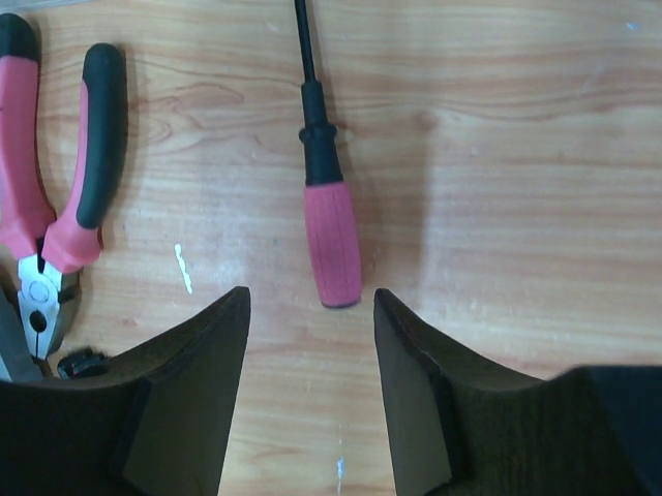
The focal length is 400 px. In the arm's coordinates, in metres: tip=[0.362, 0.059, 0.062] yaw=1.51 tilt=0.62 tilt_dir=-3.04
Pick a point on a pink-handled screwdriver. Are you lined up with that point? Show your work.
Pink-handled screwdriver: pixel (332, 238)
Going straight down, the gripper lands at: (319, 275)
Offset right in the image ≈ 0.005 m
Offset up in the image ≈ 0.016 m
Image right, in the arm's axes = (cos(yaw), sin(yaw)) = (cos(1.51), sin(1.51)) = (0.061, 0.998)
Image up, in the arm's axes = (-sin(yaw), cos(yaw)) = (-0.998, 0.061)
Move = offset right × image right + offset up × image up = 0.005 × (0.061, 0.998) + 0.016 × (-0.998, 0.061) = (-0.016, 0.006) m
New position = tip + move = (0.362, 0.059) + (-0.016, 0.006) = (0.346, 0.065) m
Length of the move = √((-0.016)² + 0.006²) = 0.017 m
Lined up (within 0.02 m)? 0.017 < 0.02, so yes
